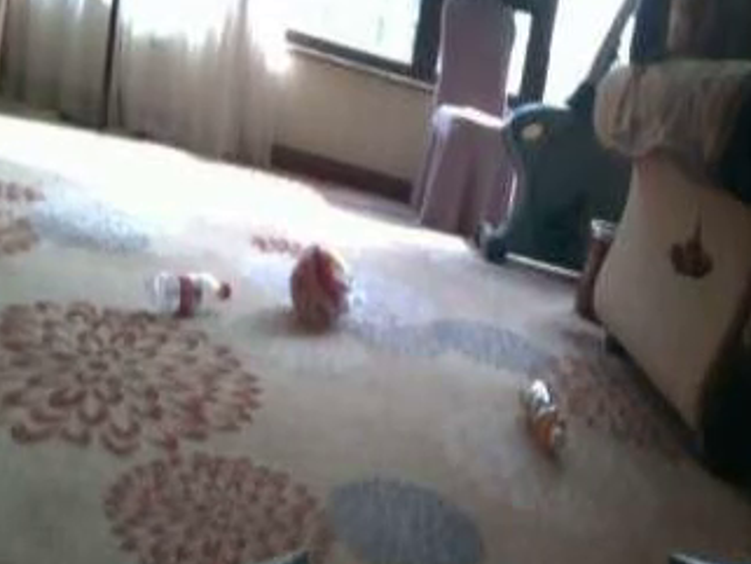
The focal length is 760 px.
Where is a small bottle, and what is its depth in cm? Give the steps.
Location: (178, 296)
Opposite edges: (150, 294), (230, 294)
Span in pixels = 230 − 150 = 80 px
Physical span ≈ 18.2 cm
Distance from the camera = focal length × physical span ÷ span in pixels = 760 × 18.2 ÷ 80 = 172.9 cm
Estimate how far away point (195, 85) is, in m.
3.748
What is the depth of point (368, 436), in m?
1.375
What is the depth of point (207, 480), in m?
1.096
